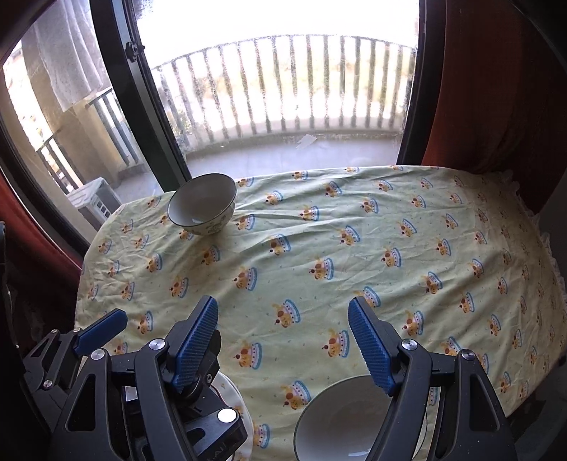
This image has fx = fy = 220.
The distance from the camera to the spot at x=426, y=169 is 44.5 cm.
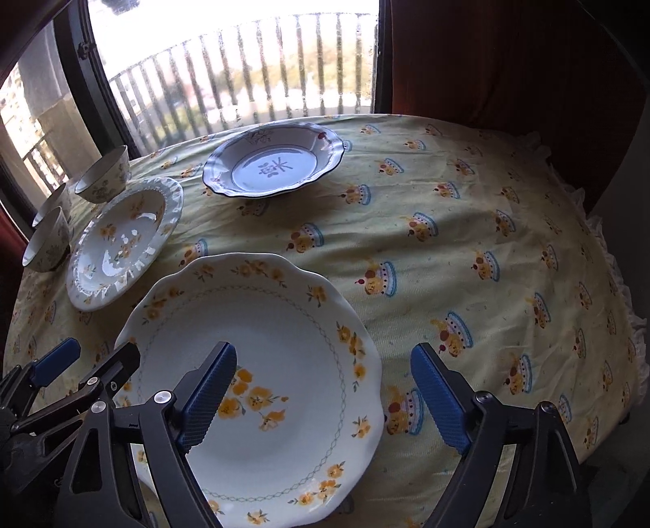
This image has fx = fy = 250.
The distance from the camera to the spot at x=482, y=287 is 20.1 cm.
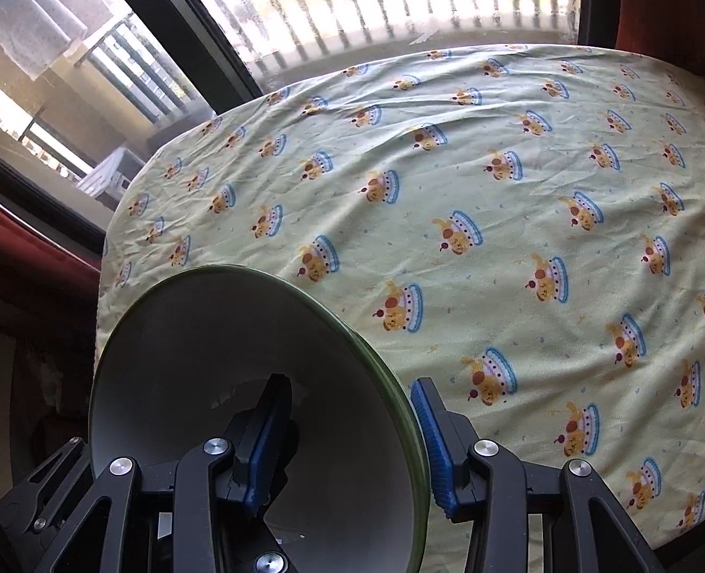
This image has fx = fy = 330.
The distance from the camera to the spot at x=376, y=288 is 24.7 cm.
